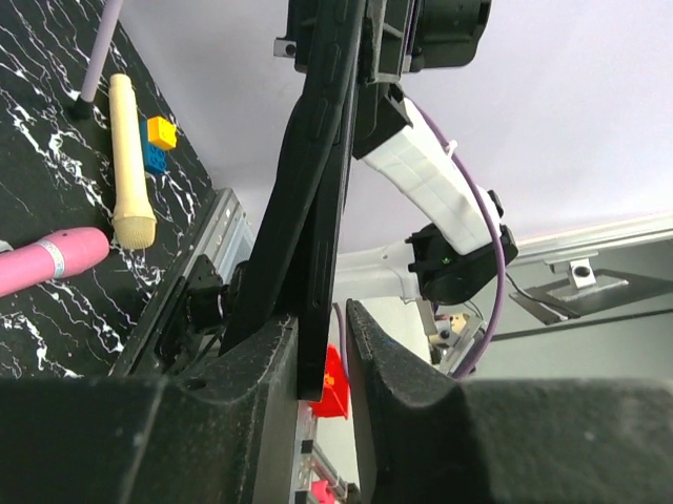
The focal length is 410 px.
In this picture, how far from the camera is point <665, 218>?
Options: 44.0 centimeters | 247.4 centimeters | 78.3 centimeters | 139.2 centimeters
78.3 centimeters
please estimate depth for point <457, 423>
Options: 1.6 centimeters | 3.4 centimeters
3.4 centimeters
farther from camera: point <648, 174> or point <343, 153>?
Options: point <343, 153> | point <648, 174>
point <648, 174>
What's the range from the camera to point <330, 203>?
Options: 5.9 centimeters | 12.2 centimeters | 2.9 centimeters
12.2 centimeters
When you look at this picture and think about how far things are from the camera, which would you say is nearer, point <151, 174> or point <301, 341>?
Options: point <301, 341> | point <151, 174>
point <301, 341>
